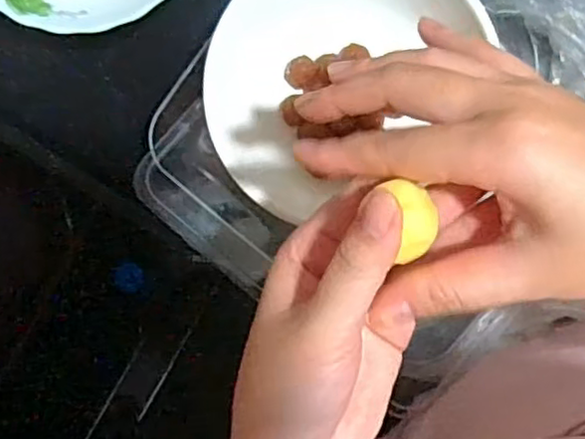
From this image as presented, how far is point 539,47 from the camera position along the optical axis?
443 millimetres

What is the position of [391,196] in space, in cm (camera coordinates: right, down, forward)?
(3.4, -0.8, 22.5)

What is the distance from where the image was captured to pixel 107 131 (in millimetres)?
588

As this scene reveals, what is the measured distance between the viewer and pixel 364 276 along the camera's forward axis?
23.4 centimetres

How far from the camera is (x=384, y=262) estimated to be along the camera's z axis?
0.766ft

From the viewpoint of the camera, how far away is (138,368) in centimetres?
57.0

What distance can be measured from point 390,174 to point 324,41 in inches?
8.73

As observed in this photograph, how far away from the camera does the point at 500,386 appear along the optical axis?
1.303ft

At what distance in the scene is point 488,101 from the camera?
0.230 m

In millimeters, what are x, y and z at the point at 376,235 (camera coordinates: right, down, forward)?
(29, 5, 228)

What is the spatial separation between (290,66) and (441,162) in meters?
0.234

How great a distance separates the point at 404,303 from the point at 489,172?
5.7 centimetres

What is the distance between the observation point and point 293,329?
24.9 centimetres

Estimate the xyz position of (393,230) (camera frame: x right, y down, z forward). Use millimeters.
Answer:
(35, 3, 229)

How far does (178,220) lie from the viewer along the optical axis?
0.451 meters
